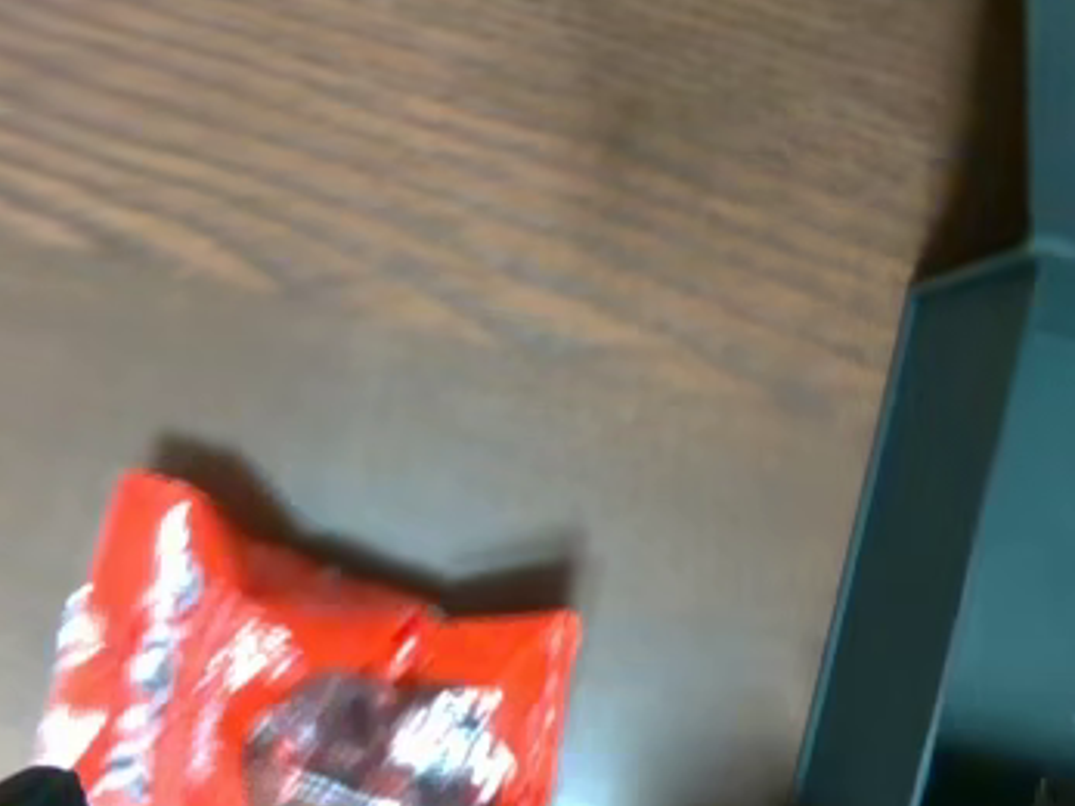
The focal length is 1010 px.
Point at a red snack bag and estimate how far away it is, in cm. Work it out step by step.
Location: (286, 717)
Endpoints: (64, 624), (553, 772)
Size in the image = sqrt((553 - 64)**2 + (772 - 624)**2) = 511 px
Actual size ~ 15.6 cm
Depth = focal length * actual size / size in the image = 1010 * 15.6 / 511 = 30.8 cm
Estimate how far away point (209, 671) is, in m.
0.293
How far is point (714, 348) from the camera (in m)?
0.325
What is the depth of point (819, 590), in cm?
33.1
